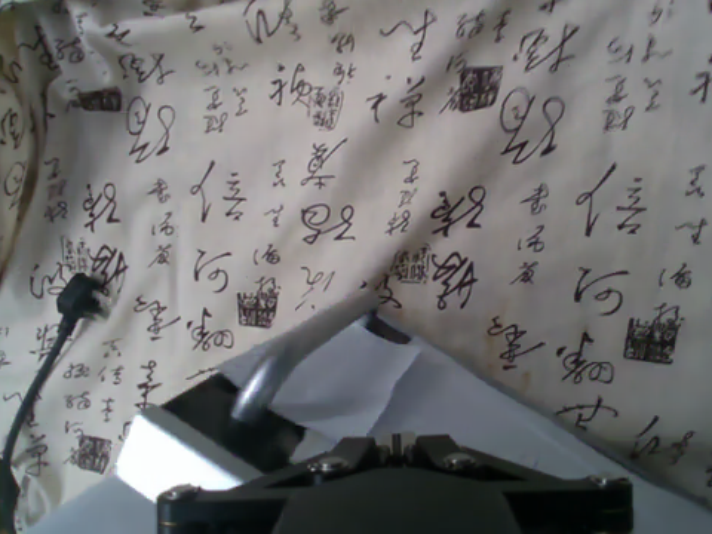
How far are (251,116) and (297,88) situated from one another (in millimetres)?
41

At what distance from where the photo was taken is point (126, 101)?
1.746 ft

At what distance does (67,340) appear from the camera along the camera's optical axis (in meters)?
0.572

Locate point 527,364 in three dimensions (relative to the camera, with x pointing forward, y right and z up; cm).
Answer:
(46.3, 12.0, -6.8)

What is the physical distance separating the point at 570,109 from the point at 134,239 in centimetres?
34.6

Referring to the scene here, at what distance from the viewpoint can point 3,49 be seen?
49.0 cm

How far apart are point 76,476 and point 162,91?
0.333 metres

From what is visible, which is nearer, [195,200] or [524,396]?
[524,396]

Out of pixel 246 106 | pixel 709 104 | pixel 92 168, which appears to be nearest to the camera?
pixel 709 104

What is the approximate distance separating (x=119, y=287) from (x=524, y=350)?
12.75 inches

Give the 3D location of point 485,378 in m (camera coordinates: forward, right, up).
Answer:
(0.472, 0.092, -0.080)

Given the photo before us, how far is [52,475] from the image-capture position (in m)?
0.596

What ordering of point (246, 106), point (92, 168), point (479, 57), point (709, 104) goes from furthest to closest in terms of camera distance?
point (92, 168), point (246, 106), point (479, 57), point (709, 104)

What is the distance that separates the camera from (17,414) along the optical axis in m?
0.578

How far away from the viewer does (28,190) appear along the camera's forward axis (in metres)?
0.535

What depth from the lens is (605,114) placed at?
42.4 centimetres

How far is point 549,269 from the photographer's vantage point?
1.478 ft

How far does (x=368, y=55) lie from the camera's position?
1.512 feet

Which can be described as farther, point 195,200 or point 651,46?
point 195,200

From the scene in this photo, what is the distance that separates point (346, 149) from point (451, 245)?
10.1 cm

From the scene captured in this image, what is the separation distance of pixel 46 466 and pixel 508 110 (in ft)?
1.573

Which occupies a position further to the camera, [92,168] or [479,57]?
[92,168]

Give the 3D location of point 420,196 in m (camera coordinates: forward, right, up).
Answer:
(0.464, 0.045, 0.049)
